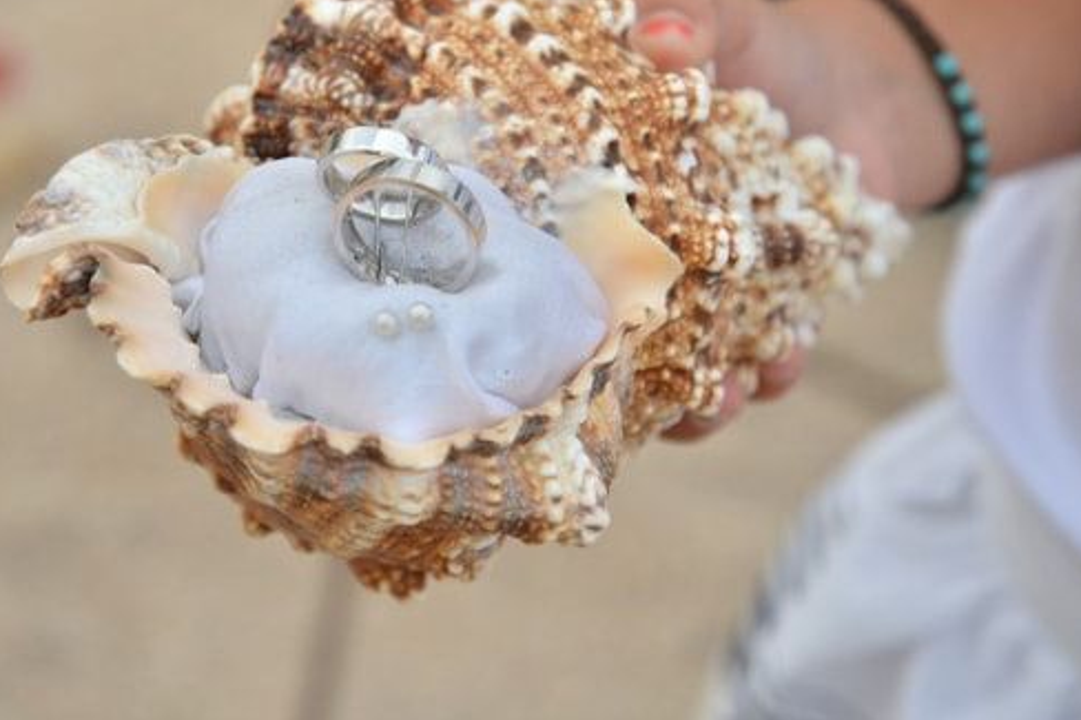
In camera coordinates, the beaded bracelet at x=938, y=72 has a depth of fifty-five centimetres.
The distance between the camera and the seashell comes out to forty-four centimetres.
